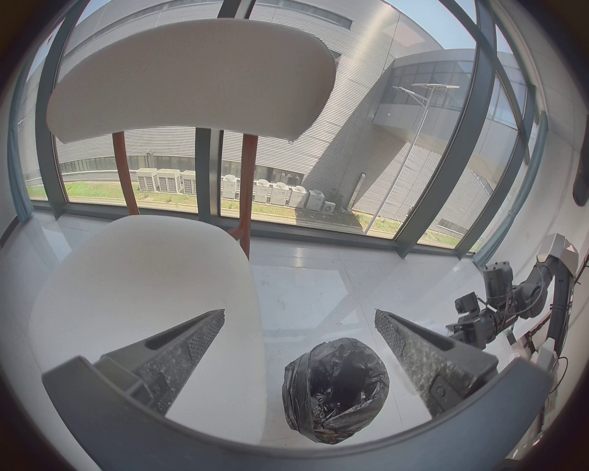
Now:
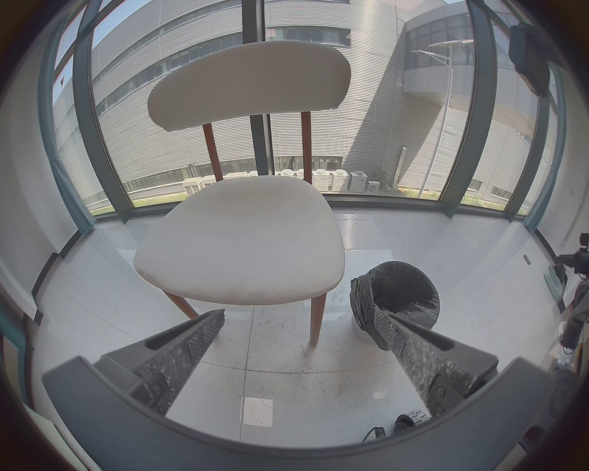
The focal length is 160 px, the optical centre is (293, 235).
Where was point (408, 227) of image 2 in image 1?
[360, 271]
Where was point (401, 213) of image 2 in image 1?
[353, 253]
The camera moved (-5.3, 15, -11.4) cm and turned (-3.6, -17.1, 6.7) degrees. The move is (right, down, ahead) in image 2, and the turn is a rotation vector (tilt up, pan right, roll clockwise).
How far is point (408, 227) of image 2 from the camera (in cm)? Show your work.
In image 1: (360, 271)
Lens distortion: too large to triangulate
Estimated depth ~ 89.7 cm
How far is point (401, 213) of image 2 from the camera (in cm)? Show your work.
In image 1: (353, 253)
Lens distortion: too large to triangulate
Estimated depth ~ 100.5 cm
